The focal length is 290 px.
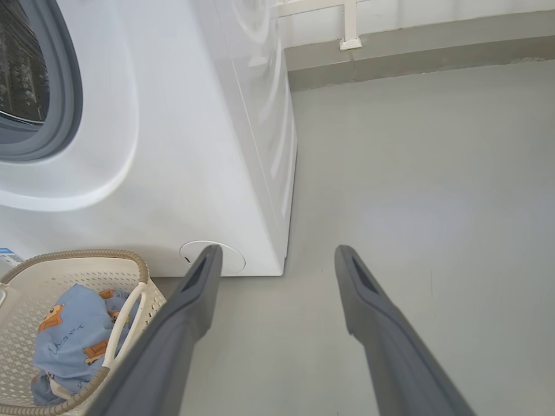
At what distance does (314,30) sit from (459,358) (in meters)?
1.012

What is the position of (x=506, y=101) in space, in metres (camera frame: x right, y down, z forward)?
(0.588, -0.273, 0.743)

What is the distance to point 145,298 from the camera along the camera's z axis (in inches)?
14.90

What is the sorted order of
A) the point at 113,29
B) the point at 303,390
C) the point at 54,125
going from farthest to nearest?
the point at 303,390 → the point at 54,125 → the point at 113,29

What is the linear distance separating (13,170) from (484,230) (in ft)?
2.403

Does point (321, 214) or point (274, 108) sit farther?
point (321, 214)

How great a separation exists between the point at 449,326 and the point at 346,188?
1.057ft

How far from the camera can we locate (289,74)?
0.956m

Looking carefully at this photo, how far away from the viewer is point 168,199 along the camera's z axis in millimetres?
361

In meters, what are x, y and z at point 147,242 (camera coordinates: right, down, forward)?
(-0.202, 0.054, 0.441)

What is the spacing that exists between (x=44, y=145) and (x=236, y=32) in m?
0.268

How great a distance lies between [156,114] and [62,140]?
15.0 centimetres

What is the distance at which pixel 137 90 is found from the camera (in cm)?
25.4

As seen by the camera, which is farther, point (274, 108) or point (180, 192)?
point (274, 108)

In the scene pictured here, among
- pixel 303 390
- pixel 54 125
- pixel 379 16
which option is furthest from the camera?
pixel 379 16

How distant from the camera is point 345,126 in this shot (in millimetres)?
807

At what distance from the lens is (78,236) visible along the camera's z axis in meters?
0.448

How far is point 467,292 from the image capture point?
431mm

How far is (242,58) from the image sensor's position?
1.006 feet

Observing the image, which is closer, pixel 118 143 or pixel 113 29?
pixel 113 29

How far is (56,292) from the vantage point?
50.4 centimetres

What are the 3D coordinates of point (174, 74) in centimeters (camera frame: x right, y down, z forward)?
(-8.7, -11.2, 23.9)

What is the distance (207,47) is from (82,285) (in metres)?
0.430
